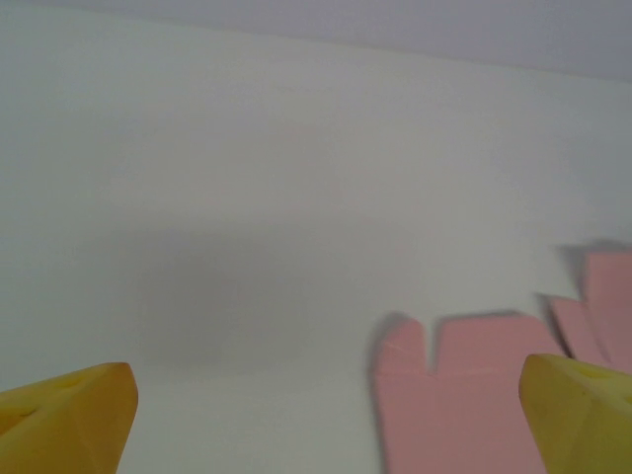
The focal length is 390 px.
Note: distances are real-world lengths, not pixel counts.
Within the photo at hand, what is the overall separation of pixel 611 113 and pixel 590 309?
0.332m

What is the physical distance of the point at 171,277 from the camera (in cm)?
25.0

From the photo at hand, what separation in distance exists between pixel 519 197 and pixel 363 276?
0.195 m

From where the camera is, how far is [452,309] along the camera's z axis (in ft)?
0.931

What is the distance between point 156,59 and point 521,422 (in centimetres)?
41.8

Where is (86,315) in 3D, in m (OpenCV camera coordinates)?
(-0.133, 0.046, 0.226)

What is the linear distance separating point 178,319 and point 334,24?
37.1 cm

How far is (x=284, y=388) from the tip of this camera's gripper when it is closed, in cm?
14.8

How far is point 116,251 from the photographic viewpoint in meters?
0.252

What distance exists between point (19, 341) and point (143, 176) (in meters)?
0.133

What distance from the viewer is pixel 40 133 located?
0.288 meters

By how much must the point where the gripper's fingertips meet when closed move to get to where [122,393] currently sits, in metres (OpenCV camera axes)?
(-0.047, 0.002, -0.003)

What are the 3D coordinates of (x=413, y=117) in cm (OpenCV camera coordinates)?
(10.4, -12.4, 40.0)

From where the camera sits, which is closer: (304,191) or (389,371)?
(389,371)

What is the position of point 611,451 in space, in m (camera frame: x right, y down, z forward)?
(0.051, 0.037, 0.066)

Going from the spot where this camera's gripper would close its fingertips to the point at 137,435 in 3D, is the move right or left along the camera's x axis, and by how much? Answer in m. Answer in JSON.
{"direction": "left", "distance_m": 0.093}

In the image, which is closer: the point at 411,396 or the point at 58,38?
the point at 411,396

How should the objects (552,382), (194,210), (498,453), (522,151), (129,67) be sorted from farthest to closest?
(522,151) > (129,67) > (194,210) > (498,453) > (552,382)

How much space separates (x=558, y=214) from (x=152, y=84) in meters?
0.395

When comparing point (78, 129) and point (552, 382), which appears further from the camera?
point (78, 129)

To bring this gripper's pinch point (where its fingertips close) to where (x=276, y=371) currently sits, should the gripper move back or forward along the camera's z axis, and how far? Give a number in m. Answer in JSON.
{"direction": "forward", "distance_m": 0.140}

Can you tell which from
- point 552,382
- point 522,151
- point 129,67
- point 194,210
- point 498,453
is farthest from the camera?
point 522,151

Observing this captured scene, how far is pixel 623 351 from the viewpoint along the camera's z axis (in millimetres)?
297

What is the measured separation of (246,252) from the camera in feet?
0.893

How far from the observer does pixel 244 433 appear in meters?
0.211

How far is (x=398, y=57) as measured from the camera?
0.458m

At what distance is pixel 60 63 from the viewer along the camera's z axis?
33.2 cm
